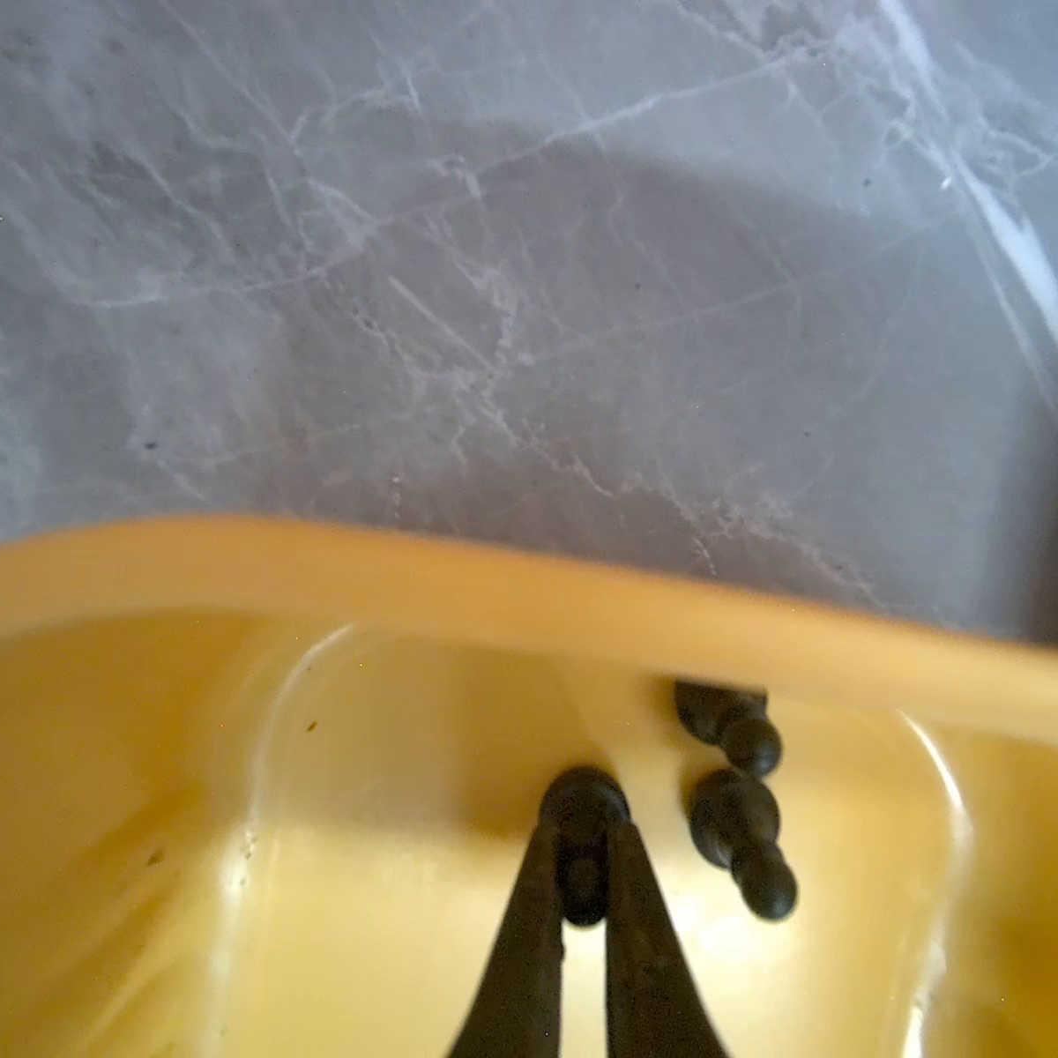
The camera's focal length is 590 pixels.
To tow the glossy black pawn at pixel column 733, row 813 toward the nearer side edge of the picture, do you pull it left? no
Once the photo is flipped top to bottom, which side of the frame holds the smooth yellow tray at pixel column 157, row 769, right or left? left
